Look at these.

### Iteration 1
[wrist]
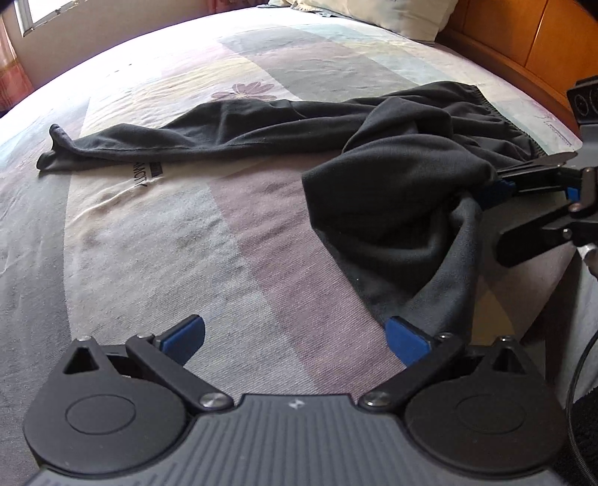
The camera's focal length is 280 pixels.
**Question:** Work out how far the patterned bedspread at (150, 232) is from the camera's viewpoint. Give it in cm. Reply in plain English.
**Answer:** About 23.0 cm from the camera.

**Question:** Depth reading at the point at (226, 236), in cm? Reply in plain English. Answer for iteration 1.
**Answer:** It's 22.9 cm away.


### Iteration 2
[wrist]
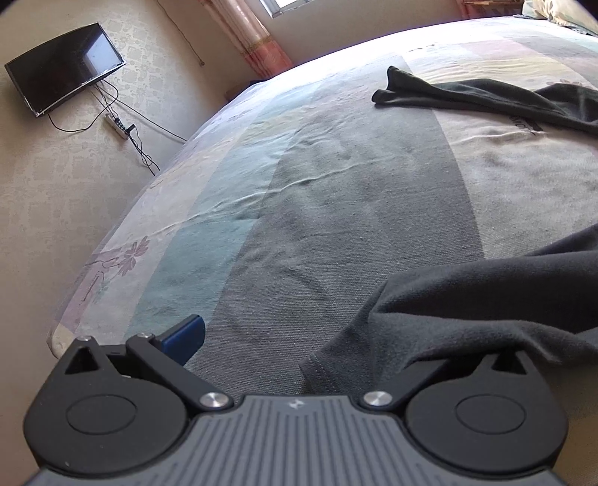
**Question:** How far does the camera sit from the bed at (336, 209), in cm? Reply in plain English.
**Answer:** The bed at (336, 209) sits about 27.2 cm away.

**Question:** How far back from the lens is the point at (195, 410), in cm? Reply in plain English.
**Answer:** About 5.7 cm from the camera.

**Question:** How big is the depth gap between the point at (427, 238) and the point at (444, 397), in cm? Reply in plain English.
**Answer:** Just about 14.2 cm.

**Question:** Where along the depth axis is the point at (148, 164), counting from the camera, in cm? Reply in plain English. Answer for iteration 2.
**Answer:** That's 149.5 cm.

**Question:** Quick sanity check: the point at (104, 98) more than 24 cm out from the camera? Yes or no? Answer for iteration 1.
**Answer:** yes


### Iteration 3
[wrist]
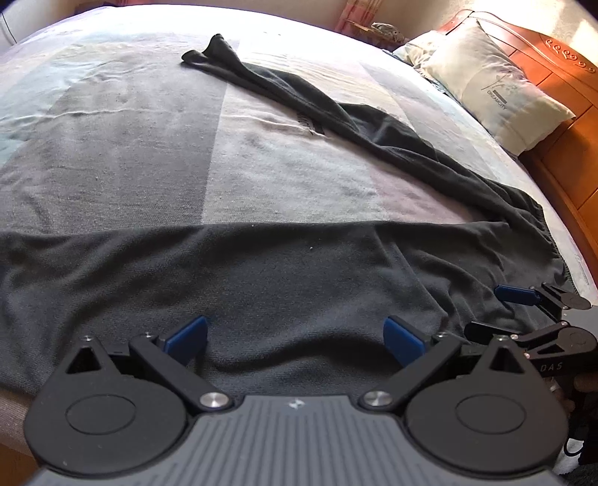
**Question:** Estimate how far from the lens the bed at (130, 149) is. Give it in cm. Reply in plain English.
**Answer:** Depth: 21.3 cm.


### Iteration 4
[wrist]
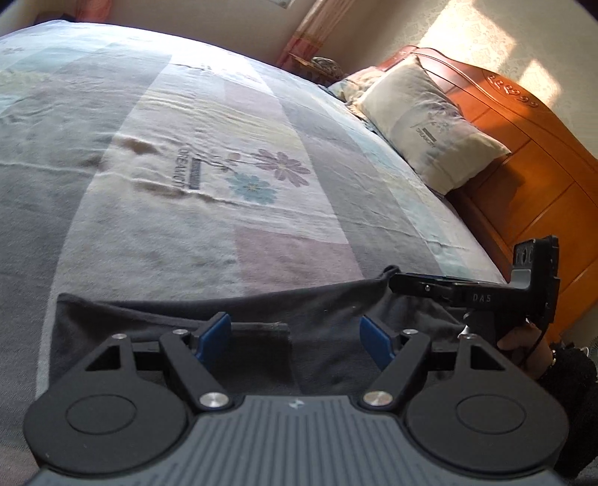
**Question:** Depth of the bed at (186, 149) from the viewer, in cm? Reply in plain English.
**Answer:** It's roughly 35.5 cm from the lens.

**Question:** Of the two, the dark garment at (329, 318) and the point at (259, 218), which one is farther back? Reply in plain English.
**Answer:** Probably the point at (259, 218).

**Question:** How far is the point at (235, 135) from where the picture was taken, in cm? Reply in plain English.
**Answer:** Close to 45.7 cm.

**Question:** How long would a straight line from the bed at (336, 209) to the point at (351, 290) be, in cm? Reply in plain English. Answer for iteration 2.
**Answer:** About 9.8 cm.

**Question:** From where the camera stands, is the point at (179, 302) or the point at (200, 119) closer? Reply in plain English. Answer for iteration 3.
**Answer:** The point at (179, 302) is nearer.

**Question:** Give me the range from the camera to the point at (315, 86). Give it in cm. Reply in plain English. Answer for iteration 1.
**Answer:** 38.5 cm.

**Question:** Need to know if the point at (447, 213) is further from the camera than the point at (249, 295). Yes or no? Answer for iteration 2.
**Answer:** no

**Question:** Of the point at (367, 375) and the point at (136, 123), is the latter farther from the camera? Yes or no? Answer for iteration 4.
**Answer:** yes

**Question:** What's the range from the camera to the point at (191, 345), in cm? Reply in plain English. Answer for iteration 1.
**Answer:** I'd say 12.2 cm.

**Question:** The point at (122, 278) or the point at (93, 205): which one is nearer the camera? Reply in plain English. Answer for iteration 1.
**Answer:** The point at (122, 278) is closer.

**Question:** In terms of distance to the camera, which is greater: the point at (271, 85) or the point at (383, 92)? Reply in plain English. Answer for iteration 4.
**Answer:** It's the point at (383, 92).

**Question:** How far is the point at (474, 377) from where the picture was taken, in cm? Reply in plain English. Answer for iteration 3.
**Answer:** Its depth is about 5.9 cm.

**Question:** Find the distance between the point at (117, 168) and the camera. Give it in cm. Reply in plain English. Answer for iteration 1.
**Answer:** Estimated at 28.3 cm.

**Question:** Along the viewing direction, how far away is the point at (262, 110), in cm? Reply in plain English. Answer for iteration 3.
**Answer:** The depth is 31.2 cm.

